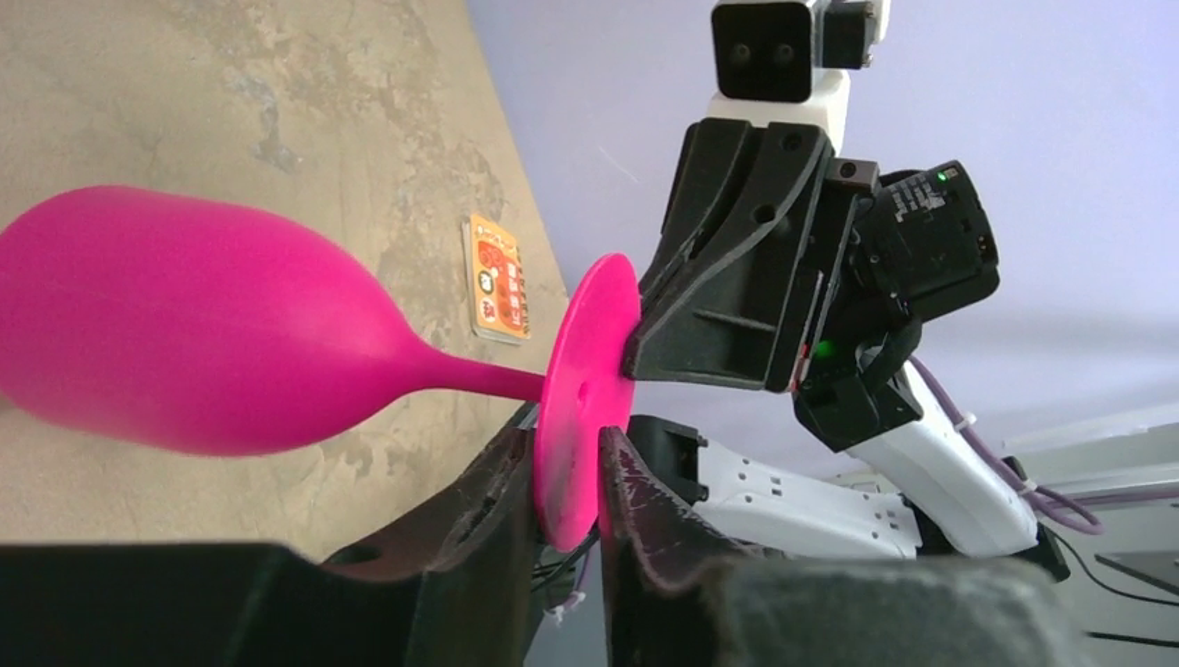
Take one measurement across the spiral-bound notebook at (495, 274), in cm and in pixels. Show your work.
Actual size ≈ 11.6 cm
Endpoints: (490, 219), (502, 341)
Apparent size = √((502 − 490)² + (341 − 219)²) = 123 px
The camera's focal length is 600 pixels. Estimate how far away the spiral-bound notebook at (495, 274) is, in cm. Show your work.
Distance = focal length × actual size / apparent size = 600 × 11.6 / 123 = 56.6 cm
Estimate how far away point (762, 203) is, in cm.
21.2
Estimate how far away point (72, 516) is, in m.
0.22
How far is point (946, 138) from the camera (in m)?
0.59
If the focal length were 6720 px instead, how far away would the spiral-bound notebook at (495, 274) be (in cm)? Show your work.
Distance = focal length × actual size / apparent size = 6720 × 11.6 / 123 = 633.8 cm
